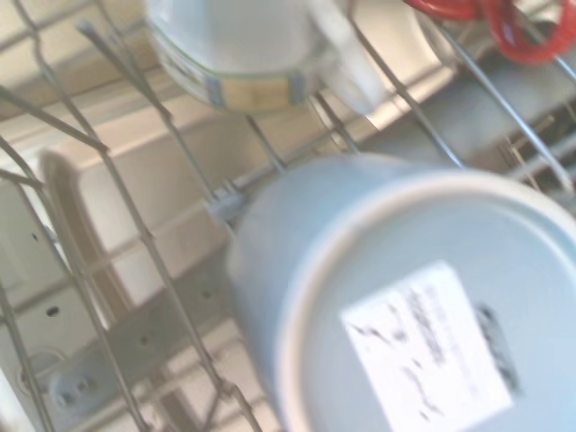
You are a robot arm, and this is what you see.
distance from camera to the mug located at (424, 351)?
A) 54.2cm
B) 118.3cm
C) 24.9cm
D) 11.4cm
D
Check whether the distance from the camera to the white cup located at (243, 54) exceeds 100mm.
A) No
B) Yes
B
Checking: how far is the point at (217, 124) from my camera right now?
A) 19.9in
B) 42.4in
A
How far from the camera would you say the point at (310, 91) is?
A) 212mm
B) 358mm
A
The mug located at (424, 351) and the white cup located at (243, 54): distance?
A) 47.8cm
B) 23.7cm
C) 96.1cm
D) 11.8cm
D
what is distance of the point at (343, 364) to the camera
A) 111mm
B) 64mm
A
